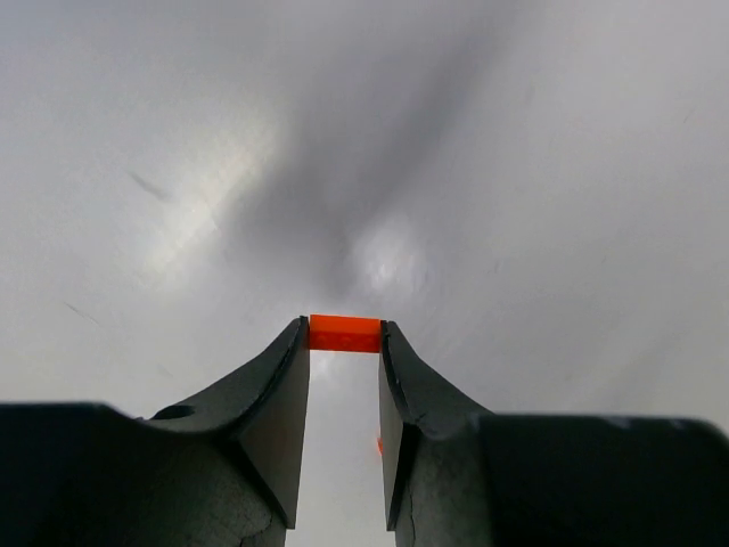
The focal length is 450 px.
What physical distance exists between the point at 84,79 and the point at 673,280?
281 millimetres

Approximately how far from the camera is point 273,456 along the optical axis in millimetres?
84

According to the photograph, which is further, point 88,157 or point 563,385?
point 563,385

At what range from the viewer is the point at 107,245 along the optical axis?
18.7cm

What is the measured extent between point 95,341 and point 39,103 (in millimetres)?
100

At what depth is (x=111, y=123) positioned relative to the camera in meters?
0.173

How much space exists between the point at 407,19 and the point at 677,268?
0.178 metres

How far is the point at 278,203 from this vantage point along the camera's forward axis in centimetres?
19.0

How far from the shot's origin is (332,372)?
0.218 metres

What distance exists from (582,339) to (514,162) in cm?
10.1

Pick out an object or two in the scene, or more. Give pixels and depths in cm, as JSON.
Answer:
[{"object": "small orange brick", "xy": [344, 335], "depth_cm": 14.3}]

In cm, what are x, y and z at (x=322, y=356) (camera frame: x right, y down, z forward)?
(-1.9, 3.8, 21.5)

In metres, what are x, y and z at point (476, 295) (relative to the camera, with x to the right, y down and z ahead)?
(0.055, 0.009, 0.214)

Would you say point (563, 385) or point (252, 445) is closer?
point (252, 445)

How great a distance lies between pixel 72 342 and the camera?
0.198 meters

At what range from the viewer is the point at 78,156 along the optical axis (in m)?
0.175

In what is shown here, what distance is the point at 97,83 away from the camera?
168 millimetres
